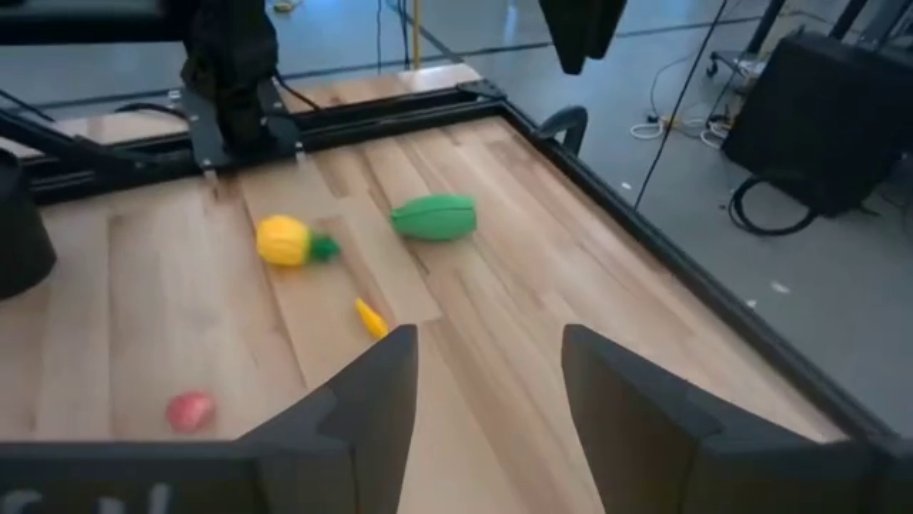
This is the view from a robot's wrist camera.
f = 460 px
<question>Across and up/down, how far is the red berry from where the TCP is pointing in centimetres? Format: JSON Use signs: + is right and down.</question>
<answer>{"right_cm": -20.1, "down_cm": 16.5}</answer>
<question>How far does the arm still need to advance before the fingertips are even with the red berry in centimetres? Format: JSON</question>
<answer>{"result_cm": 17.7}</answer>
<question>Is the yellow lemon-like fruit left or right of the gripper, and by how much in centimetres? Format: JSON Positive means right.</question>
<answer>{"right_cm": -17.3}</answer>
